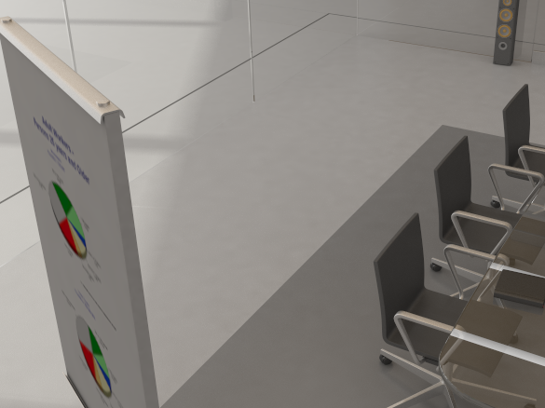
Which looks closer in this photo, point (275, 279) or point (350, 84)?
point (275, 279)

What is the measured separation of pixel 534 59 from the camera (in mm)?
7190

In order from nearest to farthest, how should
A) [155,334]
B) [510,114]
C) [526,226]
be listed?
[526,226]
[155,334]
[510,114]

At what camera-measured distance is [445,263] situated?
4.46 meters

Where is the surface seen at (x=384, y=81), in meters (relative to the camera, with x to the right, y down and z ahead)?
(0.95, -1.04, 6.98)

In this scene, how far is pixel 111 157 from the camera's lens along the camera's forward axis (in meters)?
1.43

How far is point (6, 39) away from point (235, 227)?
325 cm

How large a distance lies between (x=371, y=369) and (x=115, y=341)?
7.56 feet

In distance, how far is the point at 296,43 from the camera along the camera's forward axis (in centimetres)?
707

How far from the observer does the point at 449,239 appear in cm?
404

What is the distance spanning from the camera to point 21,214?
15.7ft

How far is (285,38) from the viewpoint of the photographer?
689 cm

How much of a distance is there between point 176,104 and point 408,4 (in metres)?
2.88

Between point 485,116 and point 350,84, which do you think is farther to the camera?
point 350,84

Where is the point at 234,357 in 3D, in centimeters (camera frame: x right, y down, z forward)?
(-18, 74, 400)

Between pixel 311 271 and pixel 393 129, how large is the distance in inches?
76.9

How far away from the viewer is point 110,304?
1723 millimetres

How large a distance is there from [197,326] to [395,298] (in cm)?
121

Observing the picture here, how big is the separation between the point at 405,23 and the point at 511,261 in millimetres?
4773

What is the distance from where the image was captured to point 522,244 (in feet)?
11.3

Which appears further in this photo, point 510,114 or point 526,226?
point 510,114

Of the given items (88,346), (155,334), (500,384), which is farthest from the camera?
(155,334)

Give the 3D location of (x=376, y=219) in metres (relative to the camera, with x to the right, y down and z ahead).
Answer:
(0.64, 0.09, 5.05)
